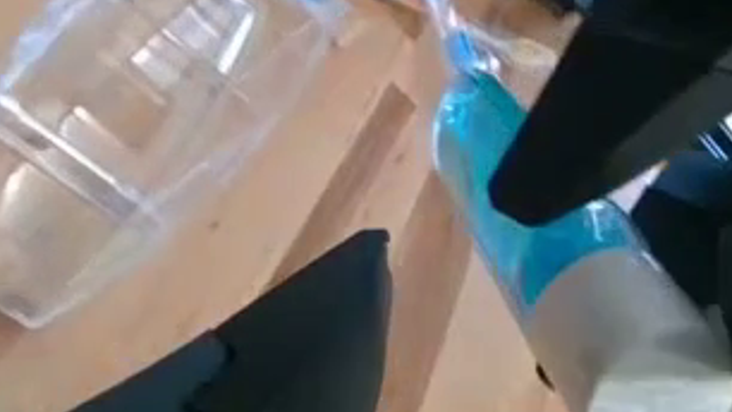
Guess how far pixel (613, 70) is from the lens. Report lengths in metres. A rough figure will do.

0.11

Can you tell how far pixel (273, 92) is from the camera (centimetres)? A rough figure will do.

36

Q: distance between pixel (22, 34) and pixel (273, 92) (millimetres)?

105

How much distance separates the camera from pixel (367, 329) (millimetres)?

94

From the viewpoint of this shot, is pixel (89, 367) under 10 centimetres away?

no

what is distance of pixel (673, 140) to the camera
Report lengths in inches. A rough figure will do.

4

